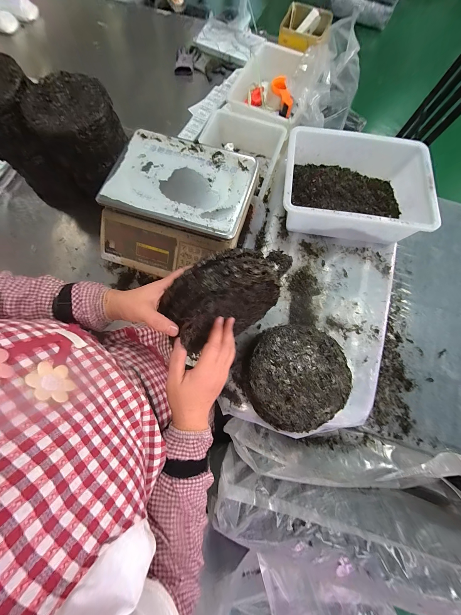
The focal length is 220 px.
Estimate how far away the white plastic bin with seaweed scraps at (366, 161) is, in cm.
58.1
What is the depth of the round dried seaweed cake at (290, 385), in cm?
47.3
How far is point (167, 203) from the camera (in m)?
0.478
